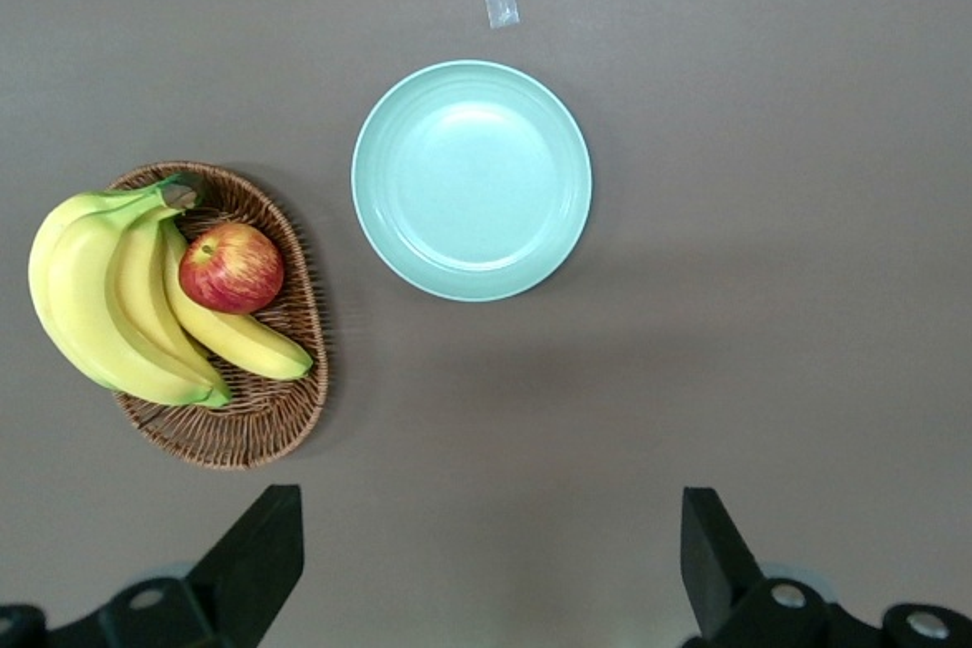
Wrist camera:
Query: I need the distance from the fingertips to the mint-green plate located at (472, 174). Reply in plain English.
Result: 40.2 cm.
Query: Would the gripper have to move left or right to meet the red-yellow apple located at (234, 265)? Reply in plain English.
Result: From what I can see, left.
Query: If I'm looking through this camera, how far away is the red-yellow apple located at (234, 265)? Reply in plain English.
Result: That's 50.3 cm.
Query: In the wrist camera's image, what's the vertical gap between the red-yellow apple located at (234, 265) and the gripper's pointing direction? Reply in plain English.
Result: About 2.6 cm up.
